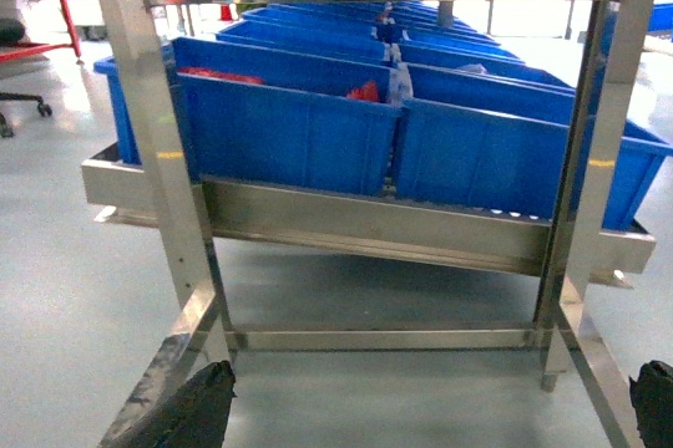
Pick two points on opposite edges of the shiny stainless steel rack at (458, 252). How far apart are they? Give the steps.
Actual size ≈ 83.3 cm
Edges: (166, 252), (651, 252)
Size in the image = 651 - 166 = 485 px
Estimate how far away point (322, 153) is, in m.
0.847
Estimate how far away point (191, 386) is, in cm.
9.0
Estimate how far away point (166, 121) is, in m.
0.653
